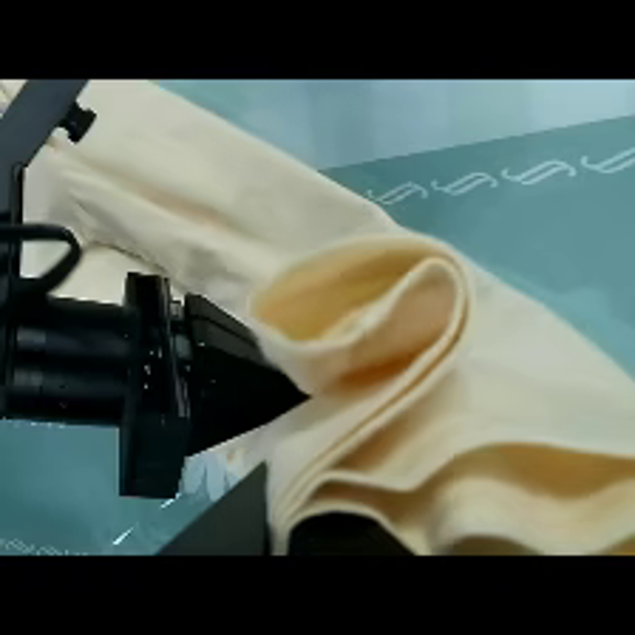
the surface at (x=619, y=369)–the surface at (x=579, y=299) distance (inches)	1.5
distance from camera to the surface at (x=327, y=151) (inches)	14.7
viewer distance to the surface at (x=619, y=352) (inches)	12.2
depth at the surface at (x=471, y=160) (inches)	13.2
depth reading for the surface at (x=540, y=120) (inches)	12.6
